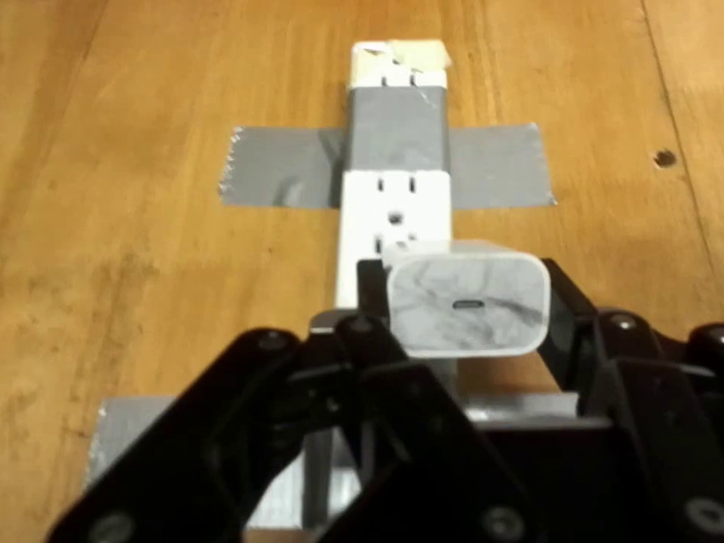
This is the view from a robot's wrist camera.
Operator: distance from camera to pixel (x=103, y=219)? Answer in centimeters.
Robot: 26.8 centimeters
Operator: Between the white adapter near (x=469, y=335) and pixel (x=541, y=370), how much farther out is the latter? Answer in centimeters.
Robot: 7.0 centimeters
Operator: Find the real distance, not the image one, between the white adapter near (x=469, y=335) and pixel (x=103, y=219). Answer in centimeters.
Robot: 19.8 centimeters
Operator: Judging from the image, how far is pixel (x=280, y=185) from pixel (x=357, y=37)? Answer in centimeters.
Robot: 11.4 centimeters
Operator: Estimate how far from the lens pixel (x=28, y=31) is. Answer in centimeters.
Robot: 34.6 centimeters
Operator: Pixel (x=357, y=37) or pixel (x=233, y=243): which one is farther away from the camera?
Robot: pixel (x=357, y=37)
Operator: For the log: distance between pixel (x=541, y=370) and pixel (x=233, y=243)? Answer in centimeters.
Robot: 14.4 centimeters
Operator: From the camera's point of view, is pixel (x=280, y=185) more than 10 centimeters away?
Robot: yes
